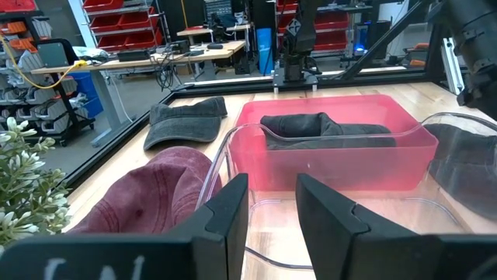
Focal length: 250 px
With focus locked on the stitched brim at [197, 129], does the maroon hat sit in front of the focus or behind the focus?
In front of the focus.

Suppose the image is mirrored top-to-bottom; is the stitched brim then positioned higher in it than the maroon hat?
No.

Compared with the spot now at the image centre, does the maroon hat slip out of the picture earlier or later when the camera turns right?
Earlier.

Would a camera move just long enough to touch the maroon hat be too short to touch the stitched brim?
Yes.

